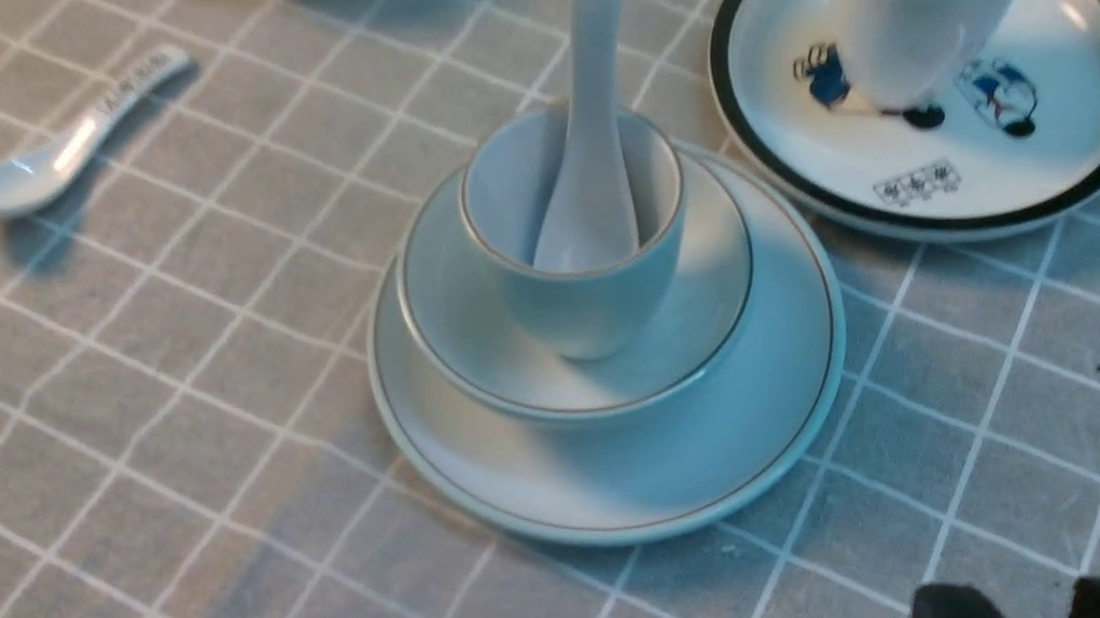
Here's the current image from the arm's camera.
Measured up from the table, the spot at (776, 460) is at 18 millimetres.
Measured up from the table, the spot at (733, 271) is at 47 millimetres.
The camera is 336 millimetres above the table.
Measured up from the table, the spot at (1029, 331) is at 0 millimetres.
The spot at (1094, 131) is 15 millimetres above the table.
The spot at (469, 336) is 34 millimetres above the table.
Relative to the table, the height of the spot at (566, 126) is 93 millimetres.
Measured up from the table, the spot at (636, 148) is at 88 millimetres.
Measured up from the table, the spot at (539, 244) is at 68 millimetres.
